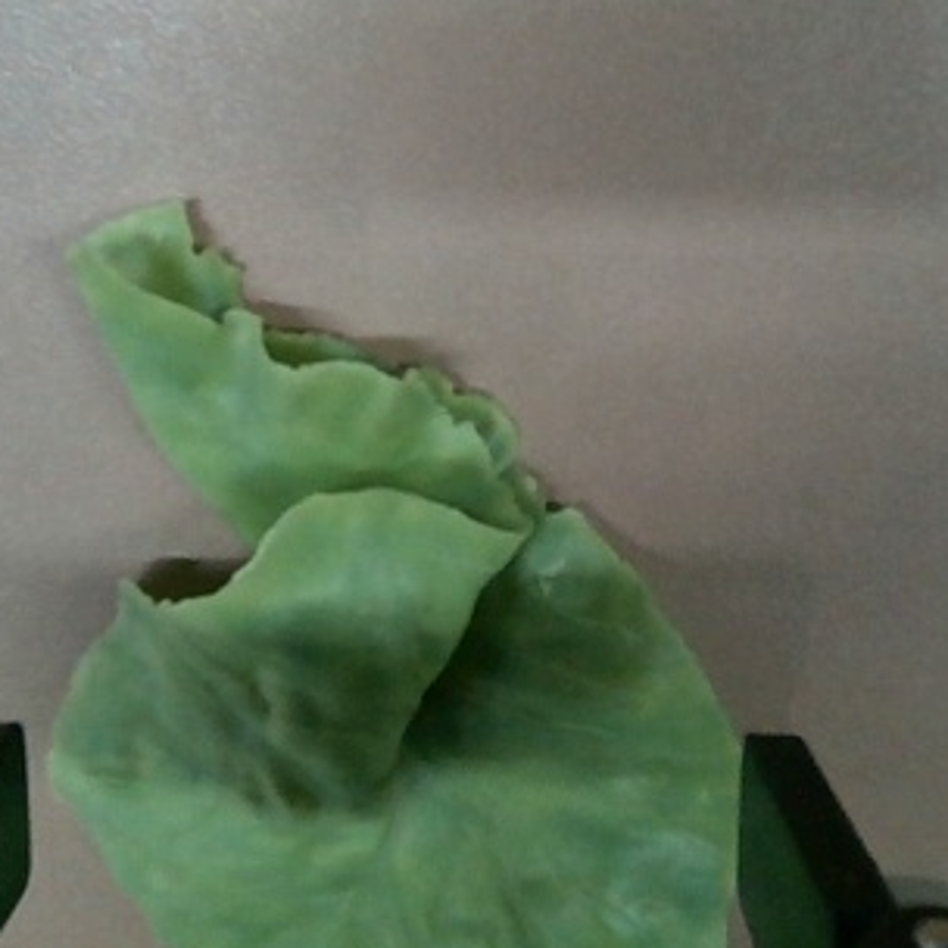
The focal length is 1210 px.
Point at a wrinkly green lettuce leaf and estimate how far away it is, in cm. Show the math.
Position in the image: (406, 781)
Opposite edges: (107, 633), (689, 658)
Size in pixels = sqrt((689 - 107)^2 + (658 - 633)^2) = 583 px
Actual size ≈ 8.6 cm
Distance = focal length * actual size / size in pixels = 1210 * 8.6 / 583 = 17.8 cm
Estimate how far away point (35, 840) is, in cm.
19.1
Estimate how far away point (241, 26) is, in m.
0.159
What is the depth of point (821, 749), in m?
0.182
